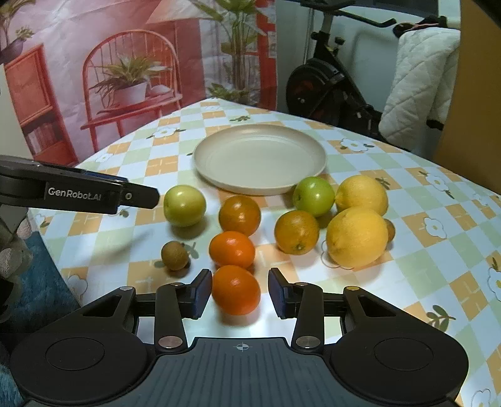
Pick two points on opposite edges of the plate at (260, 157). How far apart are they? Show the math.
Real span ≈ 19.4 cm
Edges: (192, 159), (327, 159)
Apparent span = 327 - 192 = 135 px
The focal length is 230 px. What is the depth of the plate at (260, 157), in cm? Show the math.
Distance = focal length × real span / apparent span = 230 × 19.4 / 135 = 33.1 cm
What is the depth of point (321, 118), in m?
1.202
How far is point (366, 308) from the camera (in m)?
0.077
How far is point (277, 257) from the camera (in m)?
0.228
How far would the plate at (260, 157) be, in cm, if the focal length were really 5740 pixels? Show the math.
Distance = focal length × real span / apparent span = 5740 × 19.4 / 135 = 824.9 cm
